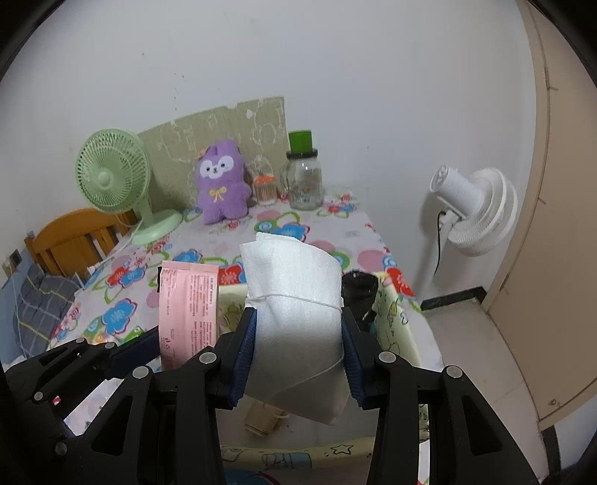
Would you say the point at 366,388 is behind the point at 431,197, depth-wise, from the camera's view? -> No
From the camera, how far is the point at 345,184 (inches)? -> 25.8
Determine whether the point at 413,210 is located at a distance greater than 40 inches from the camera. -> No
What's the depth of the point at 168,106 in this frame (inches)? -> 18.6
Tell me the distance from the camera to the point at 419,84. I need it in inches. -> 18.1
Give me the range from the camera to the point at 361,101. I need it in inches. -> 20.0
